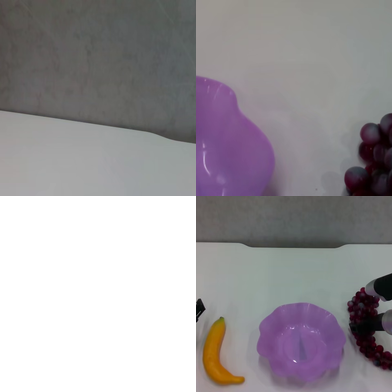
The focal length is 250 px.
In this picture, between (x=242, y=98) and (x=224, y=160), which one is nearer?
(x=224, y=160)

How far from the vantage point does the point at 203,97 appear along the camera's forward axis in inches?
9.16

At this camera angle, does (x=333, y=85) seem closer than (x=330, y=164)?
No

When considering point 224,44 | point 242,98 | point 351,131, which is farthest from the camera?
point 224,44

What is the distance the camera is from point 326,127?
9.96 inches

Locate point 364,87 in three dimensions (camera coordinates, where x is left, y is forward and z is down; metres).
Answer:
(-0.082, 0.284, -0.012)

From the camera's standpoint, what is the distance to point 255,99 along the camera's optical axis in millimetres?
281

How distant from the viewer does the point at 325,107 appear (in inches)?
10.60

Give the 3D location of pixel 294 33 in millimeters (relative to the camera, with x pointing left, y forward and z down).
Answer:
(-2, 353, -92)

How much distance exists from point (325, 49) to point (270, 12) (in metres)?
0.12

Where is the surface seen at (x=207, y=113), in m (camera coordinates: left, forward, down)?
(0.080, 0.234, 0.015)

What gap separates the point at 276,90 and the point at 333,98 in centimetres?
6.7

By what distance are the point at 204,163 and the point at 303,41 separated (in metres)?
0.20

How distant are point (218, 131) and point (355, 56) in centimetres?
19.3

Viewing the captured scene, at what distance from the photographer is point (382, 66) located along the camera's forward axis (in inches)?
11.98

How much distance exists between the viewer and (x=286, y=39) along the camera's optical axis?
346 millimetres

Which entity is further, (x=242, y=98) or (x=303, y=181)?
(x=242, y=98)

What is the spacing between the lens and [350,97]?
0.28 metres

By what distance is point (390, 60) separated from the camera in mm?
311

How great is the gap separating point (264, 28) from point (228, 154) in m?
0.21

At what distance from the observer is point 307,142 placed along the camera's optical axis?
24.4cm

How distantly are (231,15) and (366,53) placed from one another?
21.3cm

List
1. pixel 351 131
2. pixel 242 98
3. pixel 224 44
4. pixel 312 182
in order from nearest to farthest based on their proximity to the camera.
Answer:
pixel 312 182 → pixel 351 131 → pixel 242 98 → pixel 224 44
